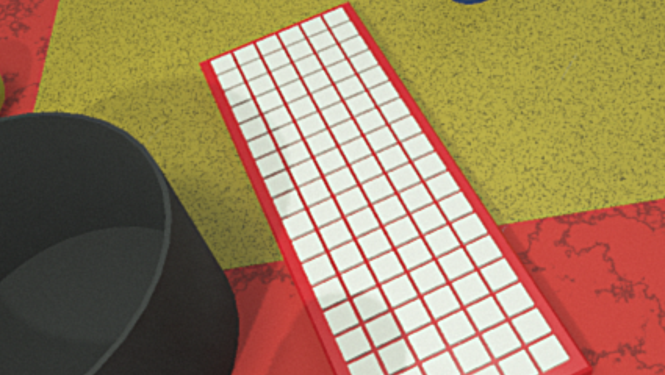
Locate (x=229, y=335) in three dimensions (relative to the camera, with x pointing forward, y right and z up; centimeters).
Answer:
(44.1, -6.1, -8.8)

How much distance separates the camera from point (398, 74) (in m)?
0.566

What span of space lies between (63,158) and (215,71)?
0.156m

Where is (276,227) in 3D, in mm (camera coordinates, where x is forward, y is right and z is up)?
(486, -36, -26)

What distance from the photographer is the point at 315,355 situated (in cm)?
44.1

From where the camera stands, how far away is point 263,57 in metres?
0.586

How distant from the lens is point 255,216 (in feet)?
1.684

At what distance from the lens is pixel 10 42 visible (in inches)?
27.02

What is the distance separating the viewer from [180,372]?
15.32 inches

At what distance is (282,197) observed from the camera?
19.53 inches

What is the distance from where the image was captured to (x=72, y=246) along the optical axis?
0.526 m

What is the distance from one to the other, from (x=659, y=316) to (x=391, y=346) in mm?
156

